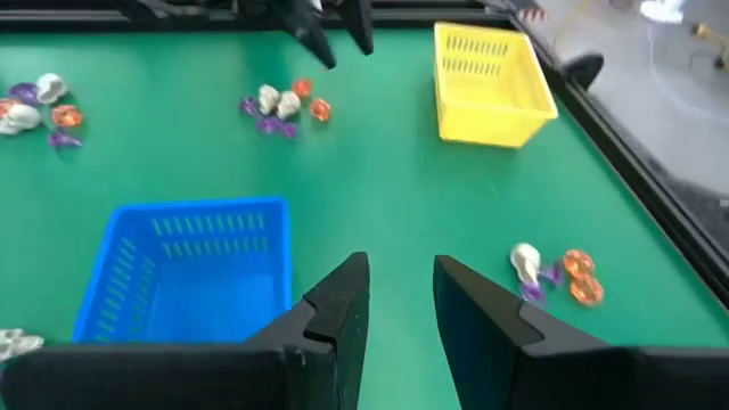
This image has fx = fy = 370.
<question>The blue tray at (187, 268) stays put; to reach it, must the yellow tray at (491, 84) move farther from the camera or closer to it?
[A] closer
[B] farther</question>
<answer>A</answer>
<question>Which way along the image's horizontal axis does the blue tray at (187, 268) need to go to meet the yellow tray at (491, 84)? Pick left or right.
[A] right
[B] left</question>
<answer>A</answer>
<question>From what you can see on screen, is the blue tray at (187, 268) up or down from the yellow tray at (491, 84)?
[A] up
[B] down</question>
<answer>B</answer>
